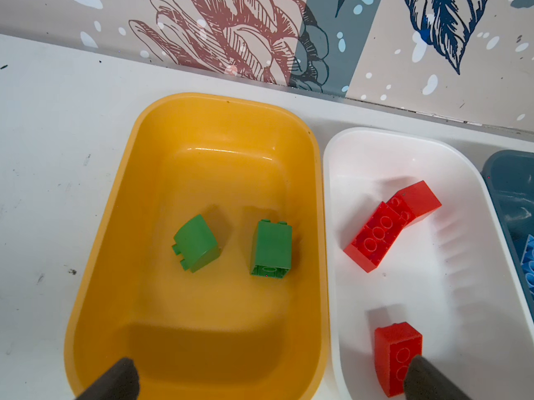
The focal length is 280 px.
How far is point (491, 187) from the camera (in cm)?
26.9
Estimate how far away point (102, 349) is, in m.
0.194
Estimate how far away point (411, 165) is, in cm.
30.6
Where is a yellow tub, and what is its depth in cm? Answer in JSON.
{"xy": [119, 269], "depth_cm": 21.7}
